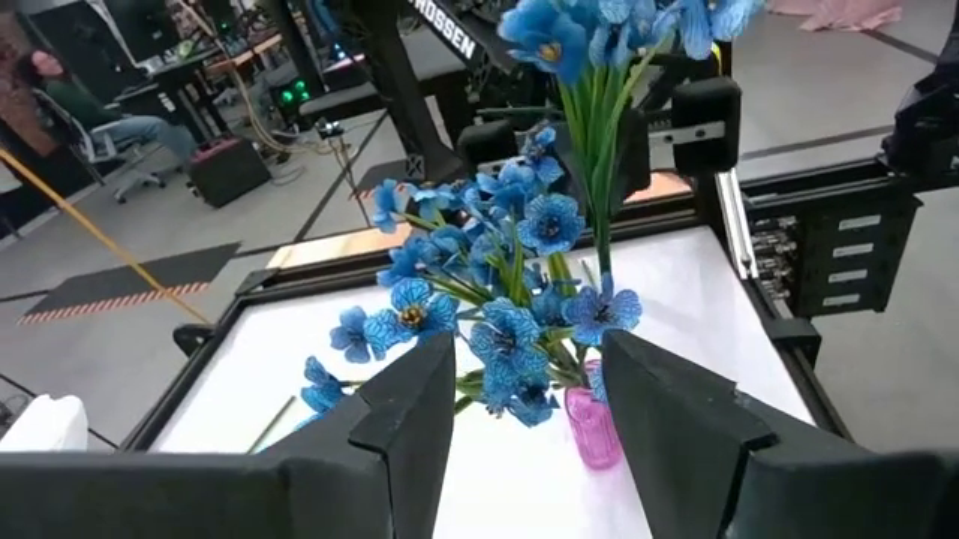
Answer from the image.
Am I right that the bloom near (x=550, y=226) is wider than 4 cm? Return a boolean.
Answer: False
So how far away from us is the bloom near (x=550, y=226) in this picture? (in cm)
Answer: 23.7 cm.
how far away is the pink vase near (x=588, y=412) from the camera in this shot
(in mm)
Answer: 390 mm.
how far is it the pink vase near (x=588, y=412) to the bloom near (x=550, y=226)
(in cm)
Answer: 21.0 cm.
